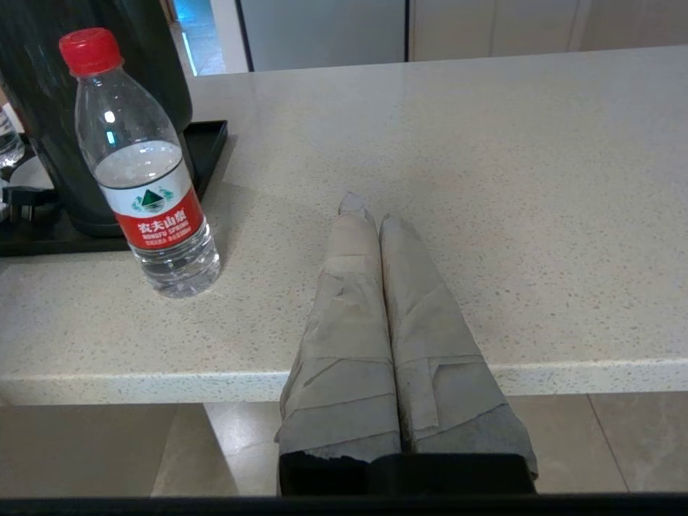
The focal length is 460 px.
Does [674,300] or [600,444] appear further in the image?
[600,444]

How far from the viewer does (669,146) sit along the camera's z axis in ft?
1.657

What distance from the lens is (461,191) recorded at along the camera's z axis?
1.526 feet

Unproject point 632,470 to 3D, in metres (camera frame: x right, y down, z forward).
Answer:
(0.682, 0.503, 1.088)

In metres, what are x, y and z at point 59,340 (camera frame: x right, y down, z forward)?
(-0.230, 0.066, 0.365)

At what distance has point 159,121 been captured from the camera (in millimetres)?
304

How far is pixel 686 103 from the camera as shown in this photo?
1.887 feet

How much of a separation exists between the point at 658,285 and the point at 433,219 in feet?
0.616

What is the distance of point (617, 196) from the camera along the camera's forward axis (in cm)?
44.6

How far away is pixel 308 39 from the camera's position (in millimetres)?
1765

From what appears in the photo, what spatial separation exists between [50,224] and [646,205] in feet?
1.948

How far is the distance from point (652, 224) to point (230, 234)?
1.273 feet

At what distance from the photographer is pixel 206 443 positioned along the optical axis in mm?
1167

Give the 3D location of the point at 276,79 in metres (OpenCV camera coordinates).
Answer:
(-0.108, -0.282, 0.723)

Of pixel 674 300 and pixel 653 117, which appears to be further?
pixel 653 117

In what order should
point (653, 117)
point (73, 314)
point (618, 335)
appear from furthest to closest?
point (653, 117)
point (73, 314)
point (618, 335)

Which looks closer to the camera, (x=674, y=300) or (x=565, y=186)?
(x=674, y=300)

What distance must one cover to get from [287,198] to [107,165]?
20.3 cm

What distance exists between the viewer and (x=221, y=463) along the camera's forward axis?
1133mm

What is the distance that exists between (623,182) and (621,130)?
0.376 ft

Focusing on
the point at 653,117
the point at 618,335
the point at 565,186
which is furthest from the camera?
the point at 653,117

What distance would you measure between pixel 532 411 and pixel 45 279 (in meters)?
1.154

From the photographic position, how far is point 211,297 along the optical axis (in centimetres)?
38.5
